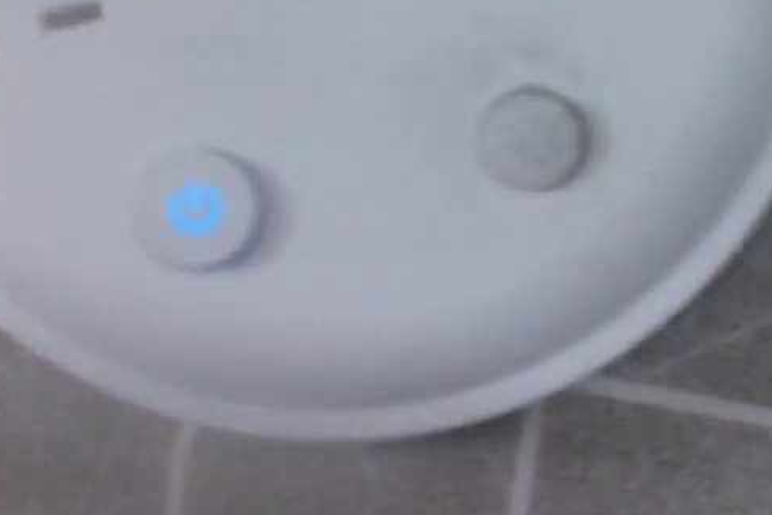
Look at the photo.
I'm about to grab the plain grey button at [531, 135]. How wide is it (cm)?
Approximately 1.3cm.

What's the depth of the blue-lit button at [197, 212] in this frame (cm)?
Approximately 17.3cm.

